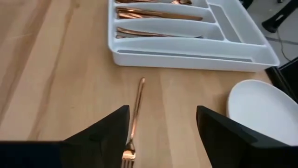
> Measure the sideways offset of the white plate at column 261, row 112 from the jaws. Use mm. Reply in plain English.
The lateral move that lines the hand up with the white plate at column 261, row 112 is 219 mm to the right.
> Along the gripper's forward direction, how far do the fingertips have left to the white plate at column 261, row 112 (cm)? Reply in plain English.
For the fingertips to be even with the white plate at column 261, row 112, the arm must advance 17.3 cm.
